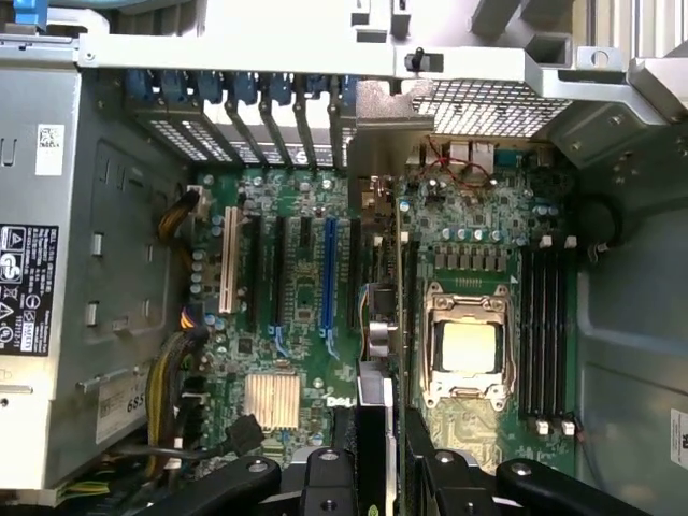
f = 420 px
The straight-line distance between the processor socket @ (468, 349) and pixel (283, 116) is 226 millimetres.
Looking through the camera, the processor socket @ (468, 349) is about 341 millimetres away.
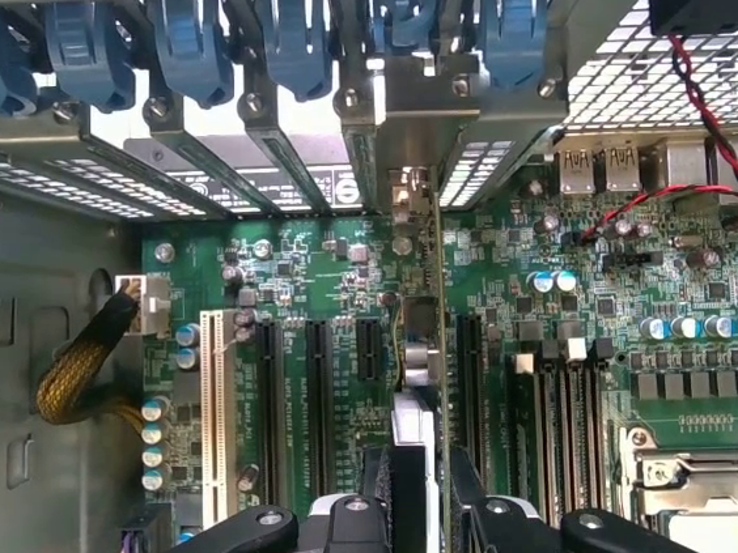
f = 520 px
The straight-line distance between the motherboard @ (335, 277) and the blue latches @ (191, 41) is 133 millimetres.
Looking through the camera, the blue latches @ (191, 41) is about 92 millimetres away.
